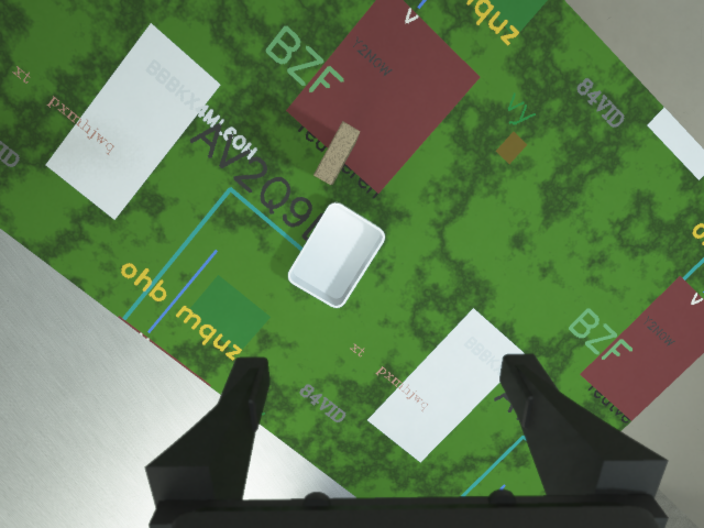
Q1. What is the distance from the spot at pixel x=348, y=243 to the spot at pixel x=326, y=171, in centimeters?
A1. 10.1

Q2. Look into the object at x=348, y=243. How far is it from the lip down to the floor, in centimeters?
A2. 2.2

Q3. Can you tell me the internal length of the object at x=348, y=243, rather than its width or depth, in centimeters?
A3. 7.1

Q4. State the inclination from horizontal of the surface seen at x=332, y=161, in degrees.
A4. 0

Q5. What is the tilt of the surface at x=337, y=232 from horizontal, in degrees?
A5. 0

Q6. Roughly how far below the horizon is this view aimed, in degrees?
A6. 79

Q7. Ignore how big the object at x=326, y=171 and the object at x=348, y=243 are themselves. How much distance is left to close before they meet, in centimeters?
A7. 1.4

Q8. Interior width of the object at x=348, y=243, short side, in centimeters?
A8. 4.8

